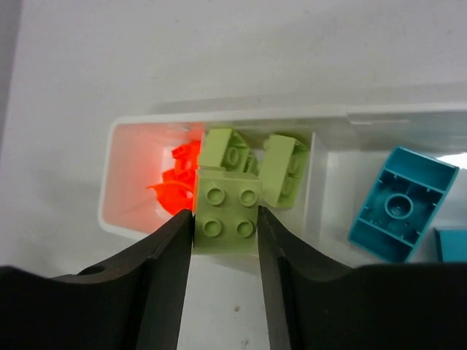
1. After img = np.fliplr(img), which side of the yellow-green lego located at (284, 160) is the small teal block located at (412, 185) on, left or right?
left
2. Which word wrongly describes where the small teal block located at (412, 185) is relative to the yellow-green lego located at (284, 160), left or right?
left
